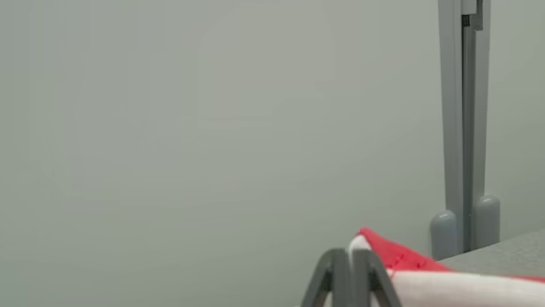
Along the viewing direction, how far away is the surface at (256, 276) in centimeters? Just the number. Answer: 55.2
The surface at (117, 56) closer than 90cm to the lens? True or false? Answer: True
Estimate the real-world distance between the surface at (502, 59) and the surface at (256, 276). [centimeters] Just the number. Answer: 38.1
Range to the surface at (502, 59) in centimeters? Just the number. Answer: 51.0
How far away from the viewer does the surface at (322, 57) sit in centimeters? Just the number. Answer: 47.4
Estimate how far the surface at (365, 11) lies from the surface at (407, 158) in the physical scene. [centimeters] Just the number. Answer: 17.4
